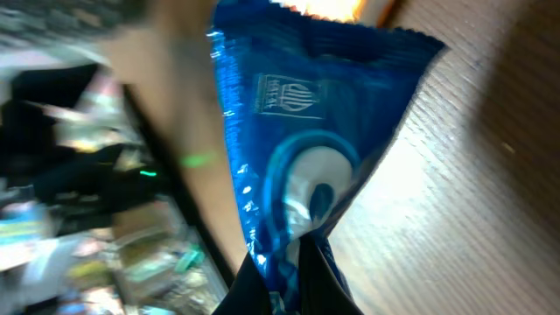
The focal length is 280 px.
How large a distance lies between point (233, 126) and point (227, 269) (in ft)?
1.11

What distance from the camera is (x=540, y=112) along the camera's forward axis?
0.11 meters

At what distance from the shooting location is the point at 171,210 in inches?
16.89

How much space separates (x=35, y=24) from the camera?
0.27 metres

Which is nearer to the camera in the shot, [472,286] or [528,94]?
[528,94]

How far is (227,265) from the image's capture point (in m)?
0.37

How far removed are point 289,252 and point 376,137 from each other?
0.04 metres

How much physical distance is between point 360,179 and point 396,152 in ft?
0.29

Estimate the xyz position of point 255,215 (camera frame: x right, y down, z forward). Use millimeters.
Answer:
(-5, 15, 71)

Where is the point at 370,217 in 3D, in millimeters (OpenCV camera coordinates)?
(59, 39, 181)

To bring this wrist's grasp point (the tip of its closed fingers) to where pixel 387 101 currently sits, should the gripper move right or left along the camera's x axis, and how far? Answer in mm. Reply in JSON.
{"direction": "right", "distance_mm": 31}

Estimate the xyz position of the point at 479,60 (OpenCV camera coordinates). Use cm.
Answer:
(8.4, -4.0, 11.7)

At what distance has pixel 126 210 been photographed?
1.314ft

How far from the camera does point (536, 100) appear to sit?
0.351ft

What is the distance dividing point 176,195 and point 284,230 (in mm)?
396

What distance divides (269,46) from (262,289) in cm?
5.9

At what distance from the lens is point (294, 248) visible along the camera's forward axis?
2.82 inches

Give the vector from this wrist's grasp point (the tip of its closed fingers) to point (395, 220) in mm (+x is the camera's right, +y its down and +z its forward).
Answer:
(70, 3, 73)

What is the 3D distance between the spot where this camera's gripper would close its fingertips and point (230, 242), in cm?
27.1

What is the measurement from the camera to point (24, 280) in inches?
15.87

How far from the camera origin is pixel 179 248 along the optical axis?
417mm

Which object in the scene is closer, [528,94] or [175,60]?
[528,94]

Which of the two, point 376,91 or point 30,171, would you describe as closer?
point 376,91

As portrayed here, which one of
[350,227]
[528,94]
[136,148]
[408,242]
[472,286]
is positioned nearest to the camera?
[528,94]

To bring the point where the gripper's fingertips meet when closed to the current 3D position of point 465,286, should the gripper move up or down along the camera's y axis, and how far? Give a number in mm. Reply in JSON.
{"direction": "down", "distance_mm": 32}

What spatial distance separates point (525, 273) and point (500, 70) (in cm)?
8.9

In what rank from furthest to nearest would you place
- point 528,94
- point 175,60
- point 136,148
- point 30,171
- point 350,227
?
point 136,148, point 175,60, point 30,171, point 350,227, point 528,94
